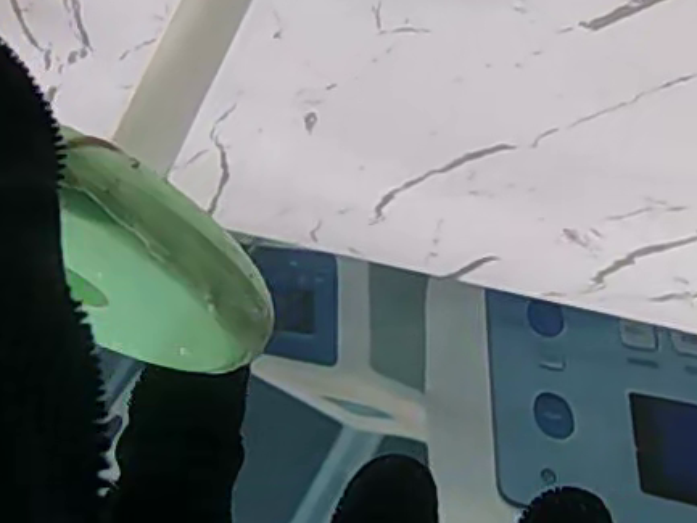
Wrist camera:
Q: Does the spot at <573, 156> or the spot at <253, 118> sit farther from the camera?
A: The spot at <253, 118> is farther.
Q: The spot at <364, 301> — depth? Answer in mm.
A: About 629 mm from the camera.
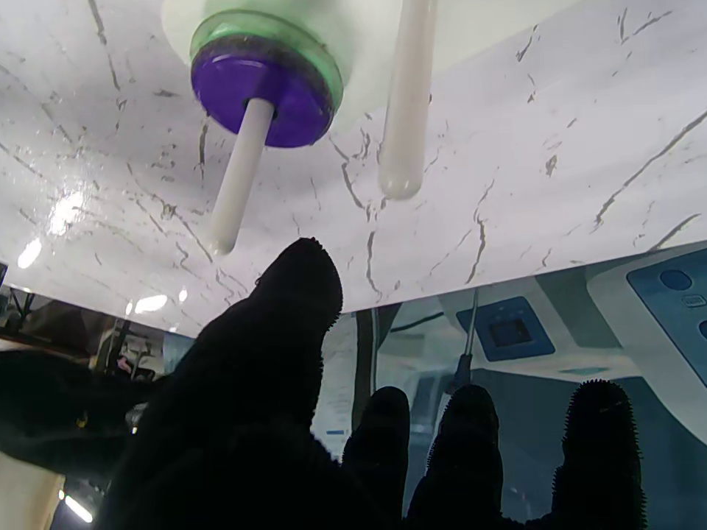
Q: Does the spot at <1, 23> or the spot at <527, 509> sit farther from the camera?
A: The spot at <527, 509> is farther.
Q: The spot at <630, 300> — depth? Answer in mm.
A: About 437 mm from the camera.
